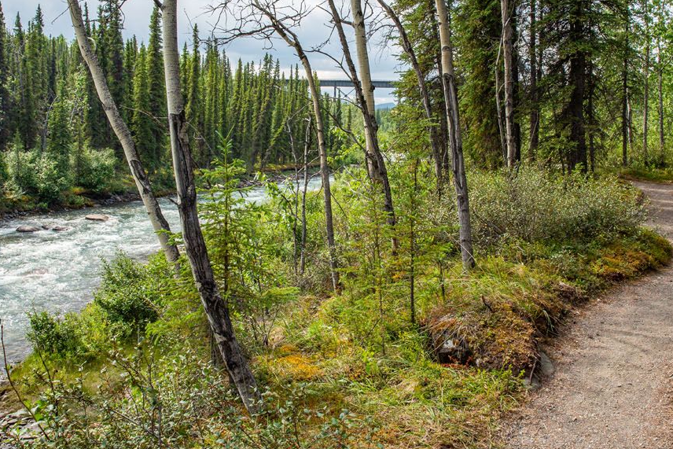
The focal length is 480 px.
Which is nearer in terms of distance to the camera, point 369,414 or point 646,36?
point 369,414

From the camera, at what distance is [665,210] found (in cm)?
1419

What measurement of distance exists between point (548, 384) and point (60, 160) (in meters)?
38.9

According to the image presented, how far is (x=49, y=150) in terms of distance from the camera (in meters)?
39.2

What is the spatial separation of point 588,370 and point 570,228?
4094 mm

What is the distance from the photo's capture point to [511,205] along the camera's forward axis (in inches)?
336

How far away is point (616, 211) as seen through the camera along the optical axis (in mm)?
8775

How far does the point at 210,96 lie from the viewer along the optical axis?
198 feet

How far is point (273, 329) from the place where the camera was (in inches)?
287

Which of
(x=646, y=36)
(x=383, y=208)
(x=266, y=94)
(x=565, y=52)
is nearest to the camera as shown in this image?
(x=383, y=208)

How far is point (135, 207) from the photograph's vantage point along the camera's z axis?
3343 centimetres

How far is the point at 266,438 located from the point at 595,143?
19.1m

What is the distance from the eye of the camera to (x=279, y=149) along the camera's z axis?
60895 mm

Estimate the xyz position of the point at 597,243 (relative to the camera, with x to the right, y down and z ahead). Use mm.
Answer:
(4620, 320, 8301)

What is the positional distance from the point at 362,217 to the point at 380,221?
0.83 m

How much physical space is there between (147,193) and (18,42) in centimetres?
7202

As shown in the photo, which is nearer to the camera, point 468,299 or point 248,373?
point 248,373

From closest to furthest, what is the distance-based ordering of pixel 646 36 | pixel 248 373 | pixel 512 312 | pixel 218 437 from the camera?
pixel 218 437, pixel 248 373, pixel 512 312, pixel 646 36

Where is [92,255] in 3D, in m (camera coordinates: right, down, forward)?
(-9.35, 1.14, 18.94)

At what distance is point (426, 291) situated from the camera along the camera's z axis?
20.5 feet

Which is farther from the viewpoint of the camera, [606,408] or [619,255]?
[619,255]

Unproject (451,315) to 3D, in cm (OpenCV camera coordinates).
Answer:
(134, 104, 555)

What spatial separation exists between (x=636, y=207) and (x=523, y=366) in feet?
22.0
